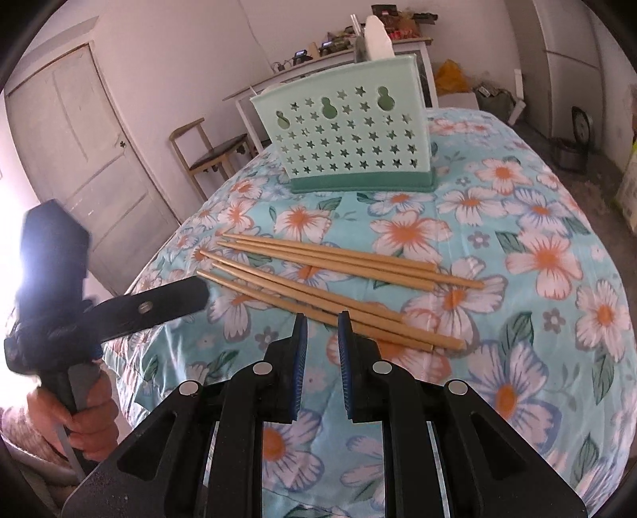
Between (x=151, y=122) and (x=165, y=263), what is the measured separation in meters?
1.679

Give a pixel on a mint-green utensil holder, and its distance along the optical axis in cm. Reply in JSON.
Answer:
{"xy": [350, 136], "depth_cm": 22.3}

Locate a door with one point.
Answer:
[80,159]

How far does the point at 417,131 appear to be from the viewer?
19.1cm

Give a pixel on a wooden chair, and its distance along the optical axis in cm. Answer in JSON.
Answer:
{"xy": [211, 155], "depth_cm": 139.7}

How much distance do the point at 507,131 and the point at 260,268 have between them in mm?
412

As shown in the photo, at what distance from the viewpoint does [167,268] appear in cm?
27.2

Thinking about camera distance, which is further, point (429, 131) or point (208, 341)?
point (429, 131)

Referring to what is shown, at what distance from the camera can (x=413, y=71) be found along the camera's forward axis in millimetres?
148

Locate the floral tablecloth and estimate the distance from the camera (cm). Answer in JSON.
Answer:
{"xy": [518, 319], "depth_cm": 10.9}

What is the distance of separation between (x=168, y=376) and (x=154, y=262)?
22.7 cm

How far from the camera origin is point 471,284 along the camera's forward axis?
137 mm

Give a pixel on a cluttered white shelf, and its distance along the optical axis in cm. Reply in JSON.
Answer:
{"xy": [331, 60], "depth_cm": 86.1}

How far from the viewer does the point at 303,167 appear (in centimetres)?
27.9

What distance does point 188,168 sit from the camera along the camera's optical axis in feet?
4.481

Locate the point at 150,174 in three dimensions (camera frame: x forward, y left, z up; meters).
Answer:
(1.370, 1.276, 0.642)

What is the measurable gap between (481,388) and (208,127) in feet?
6.967

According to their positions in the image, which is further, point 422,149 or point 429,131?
point 429,131

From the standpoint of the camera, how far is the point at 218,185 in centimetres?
174.3

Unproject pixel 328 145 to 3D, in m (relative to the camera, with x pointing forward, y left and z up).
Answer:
(0.242, -0.003, 0.125)

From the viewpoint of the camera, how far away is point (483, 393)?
3.56 inches

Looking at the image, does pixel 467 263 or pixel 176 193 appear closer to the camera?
pixel 467 263
